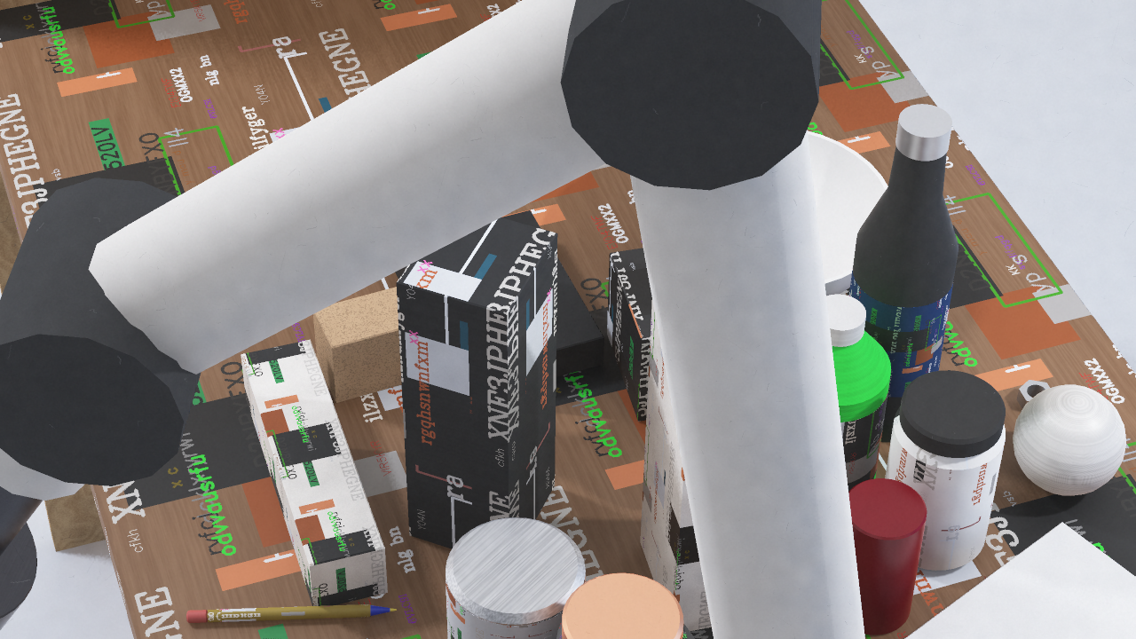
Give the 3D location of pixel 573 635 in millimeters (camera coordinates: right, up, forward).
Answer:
(3, -159, 1206)

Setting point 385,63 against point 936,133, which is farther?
point 385,63

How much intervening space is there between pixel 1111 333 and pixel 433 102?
1752 mm

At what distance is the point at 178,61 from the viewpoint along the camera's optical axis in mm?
1752

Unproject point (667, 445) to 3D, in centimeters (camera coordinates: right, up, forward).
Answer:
(5.4, -6.9, 130.4)

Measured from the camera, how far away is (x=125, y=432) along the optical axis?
87.2 cm

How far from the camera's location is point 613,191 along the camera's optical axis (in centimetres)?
165.3

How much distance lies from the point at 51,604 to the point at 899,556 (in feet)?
3.483

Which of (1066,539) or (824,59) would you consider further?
(824,59)

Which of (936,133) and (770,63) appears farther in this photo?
(936,133)

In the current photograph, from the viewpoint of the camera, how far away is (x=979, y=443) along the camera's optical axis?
4.373 feet

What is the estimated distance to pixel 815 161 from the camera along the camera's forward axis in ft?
5.315

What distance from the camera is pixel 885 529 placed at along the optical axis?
1.319 meters

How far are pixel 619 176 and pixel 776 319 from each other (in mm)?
853

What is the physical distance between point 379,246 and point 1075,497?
752 millimetres

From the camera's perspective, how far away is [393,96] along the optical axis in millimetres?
794

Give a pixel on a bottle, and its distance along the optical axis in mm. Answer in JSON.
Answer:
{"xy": [909, 255], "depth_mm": 1382}

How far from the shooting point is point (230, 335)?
85.1cm
